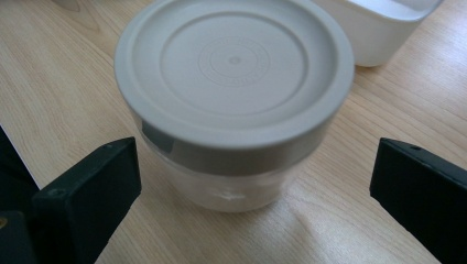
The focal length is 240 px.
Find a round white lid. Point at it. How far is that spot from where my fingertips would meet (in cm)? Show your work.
Where the fingertips would meet: at (252, 145), depth ≈ 11.2 cm
Round white lid: at (234, 67), depth ≈ 8.4 cm
Forward = object depth − fingertip depth = 8.4 − 11.2 = -2.8 cm
Right of the fingertips ≈ -0.8 cm
Down from the fingertips ≈ -2.9 cm
Straight-line distance = √(forward² + right² + down²) = √((-2.8)² + (-0.8)² + (-2.9)²) = 4.1 cm
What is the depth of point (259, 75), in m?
0.082
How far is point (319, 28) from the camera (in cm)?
8.7
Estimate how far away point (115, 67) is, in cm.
7.5
